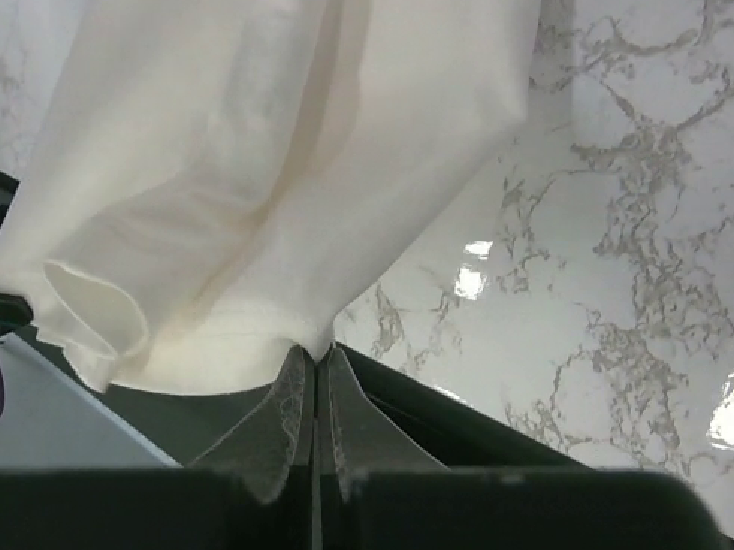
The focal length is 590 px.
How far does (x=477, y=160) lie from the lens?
0.645 feet

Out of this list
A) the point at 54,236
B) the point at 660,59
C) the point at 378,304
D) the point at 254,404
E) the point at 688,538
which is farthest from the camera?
the point at 254,404

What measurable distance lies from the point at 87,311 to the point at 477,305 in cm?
14.2

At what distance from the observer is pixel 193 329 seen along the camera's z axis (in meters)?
0.173

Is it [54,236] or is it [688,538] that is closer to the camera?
[688,538]

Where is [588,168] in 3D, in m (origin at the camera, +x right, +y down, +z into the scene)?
(0.072, -0.035, 0.195)

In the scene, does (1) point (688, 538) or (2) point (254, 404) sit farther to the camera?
(2) point (254, 404)

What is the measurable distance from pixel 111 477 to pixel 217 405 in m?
0.330

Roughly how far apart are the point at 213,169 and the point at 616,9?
0.454 feet

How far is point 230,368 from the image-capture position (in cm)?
16.5

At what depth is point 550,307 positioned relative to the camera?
216 millimetres

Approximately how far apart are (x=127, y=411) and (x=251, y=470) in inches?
15.03

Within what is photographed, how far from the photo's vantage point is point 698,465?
20.3 centimetres

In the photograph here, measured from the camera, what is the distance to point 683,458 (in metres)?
0.205

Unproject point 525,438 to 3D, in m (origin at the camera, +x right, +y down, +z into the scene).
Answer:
(0.063, 0.066, 0.238)

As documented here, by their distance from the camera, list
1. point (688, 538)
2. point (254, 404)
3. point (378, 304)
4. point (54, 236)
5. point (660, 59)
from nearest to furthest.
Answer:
point (688, 538)
point (660, 59)
point (54, 236)
point (378, 304)
point (254, 404)

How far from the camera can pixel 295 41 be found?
209 millimetres

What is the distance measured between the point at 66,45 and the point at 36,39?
0.036 m

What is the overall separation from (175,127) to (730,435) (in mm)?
225

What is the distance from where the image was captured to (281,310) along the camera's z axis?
0.153m

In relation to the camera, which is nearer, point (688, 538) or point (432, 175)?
point (688, 538)

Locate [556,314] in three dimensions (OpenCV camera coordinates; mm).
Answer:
(68, 14, 216)

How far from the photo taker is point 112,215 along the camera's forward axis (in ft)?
0.637
